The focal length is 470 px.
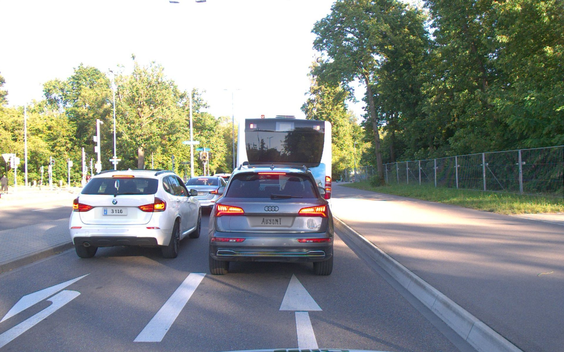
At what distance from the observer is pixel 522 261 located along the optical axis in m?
7.07

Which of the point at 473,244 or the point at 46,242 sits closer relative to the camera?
the point at 473,244

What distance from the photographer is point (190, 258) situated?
28.3 ft

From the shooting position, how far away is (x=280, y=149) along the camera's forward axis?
12.3m

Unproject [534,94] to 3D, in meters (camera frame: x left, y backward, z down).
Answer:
(-9.69, -18.53, -2.93)

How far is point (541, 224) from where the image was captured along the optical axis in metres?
11.3

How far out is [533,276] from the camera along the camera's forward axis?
6.11m

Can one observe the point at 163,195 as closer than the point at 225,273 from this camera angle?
No

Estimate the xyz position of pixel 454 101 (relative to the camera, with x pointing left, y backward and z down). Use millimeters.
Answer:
(-10141, -28610, -4134)

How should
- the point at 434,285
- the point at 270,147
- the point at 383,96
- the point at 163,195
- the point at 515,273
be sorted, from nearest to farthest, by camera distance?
the point at 434,285, the point at 515,273, the point at 163,195, the point at 270,147, the point at 383,96

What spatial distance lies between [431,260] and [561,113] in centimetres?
1410

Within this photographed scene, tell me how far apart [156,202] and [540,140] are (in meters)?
17.2

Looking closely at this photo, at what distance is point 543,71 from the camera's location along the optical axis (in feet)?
66.2

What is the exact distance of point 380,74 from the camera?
3950 centimetres

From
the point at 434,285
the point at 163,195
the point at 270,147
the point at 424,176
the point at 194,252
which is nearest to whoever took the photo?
the point at 434,285

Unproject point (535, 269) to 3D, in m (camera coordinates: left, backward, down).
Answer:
(-3.42, -6.51, 1.26)

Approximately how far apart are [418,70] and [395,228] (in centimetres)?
3044

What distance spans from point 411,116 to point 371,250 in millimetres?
31808

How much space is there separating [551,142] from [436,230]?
11711 mm

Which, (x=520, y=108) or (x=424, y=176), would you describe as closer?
(x=520, y=108)

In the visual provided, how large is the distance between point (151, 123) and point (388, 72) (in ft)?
139

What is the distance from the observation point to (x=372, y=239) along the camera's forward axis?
32.5 feet

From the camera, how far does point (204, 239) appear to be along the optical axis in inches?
444
